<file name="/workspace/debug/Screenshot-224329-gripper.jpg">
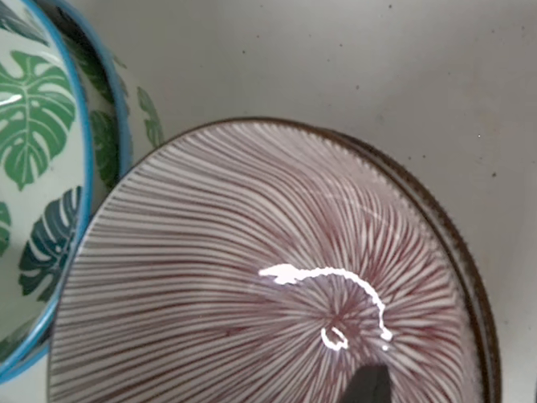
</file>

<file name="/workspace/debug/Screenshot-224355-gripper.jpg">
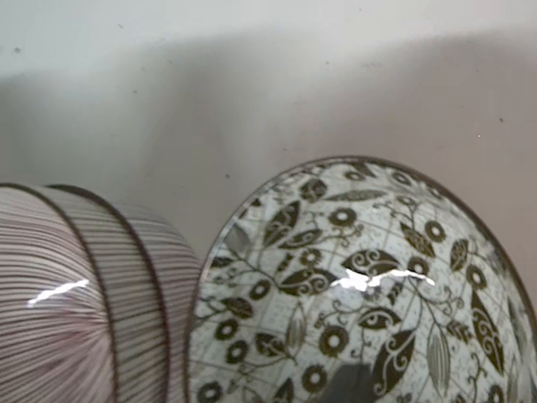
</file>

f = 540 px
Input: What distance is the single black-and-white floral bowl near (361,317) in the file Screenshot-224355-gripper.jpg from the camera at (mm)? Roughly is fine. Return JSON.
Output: {"estimate_mm": 200}
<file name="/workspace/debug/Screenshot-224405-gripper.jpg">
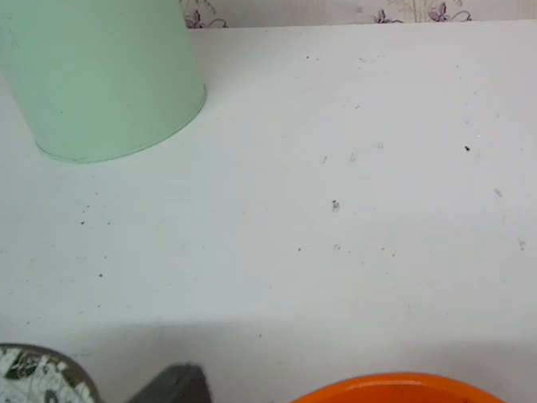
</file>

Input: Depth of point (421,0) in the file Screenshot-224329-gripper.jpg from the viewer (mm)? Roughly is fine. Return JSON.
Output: {"estimate_mm": 185}
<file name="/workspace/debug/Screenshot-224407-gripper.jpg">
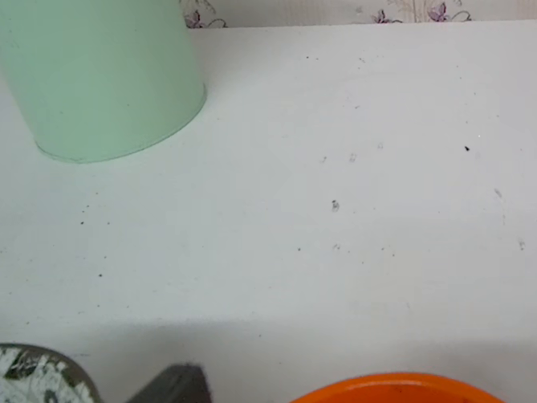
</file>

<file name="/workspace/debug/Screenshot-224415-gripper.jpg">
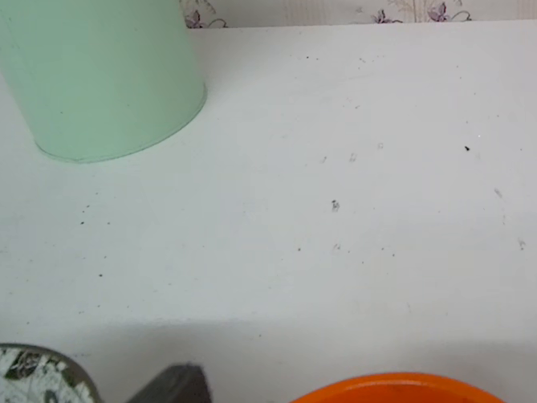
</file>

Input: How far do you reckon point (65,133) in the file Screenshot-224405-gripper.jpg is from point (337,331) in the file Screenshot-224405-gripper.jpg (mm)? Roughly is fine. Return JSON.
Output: {"estimate_mm": 216}
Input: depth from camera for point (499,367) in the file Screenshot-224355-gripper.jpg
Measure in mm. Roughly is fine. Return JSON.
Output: {"estimate_mm": 163}
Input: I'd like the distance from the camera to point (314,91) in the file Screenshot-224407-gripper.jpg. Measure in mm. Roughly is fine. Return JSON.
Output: {"estimate_mm": 401}
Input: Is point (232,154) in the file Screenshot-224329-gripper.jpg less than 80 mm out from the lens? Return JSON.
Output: {"estimate": false}
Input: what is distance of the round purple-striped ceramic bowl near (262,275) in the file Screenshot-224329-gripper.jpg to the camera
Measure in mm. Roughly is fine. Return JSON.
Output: {"estimate_mm": 178}
